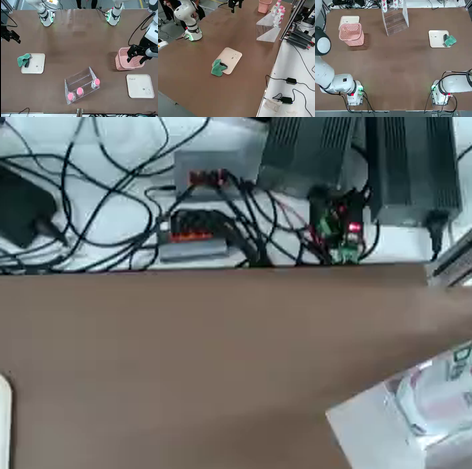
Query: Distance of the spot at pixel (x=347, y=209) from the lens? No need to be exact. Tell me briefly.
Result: 0.78 m from the camera.
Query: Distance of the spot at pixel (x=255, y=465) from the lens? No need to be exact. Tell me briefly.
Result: 0.65 m from the camera.
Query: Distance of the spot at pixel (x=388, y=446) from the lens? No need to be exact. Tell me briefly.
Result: 0.52 m from the camera.
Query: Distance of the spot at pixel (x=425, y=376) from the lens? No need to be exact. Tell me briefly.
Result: 0.45 m from the camera.
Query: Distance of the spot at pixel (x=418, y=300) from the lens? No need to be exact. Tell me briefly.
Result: 0.75 m from the camera.
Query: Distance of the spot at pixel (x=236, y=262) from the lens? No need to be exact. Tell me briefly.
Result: 0.75 m from the camera.
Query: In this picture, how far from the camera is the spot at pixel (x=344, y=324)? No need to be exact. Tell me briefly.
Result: Maybe 0.73 m.
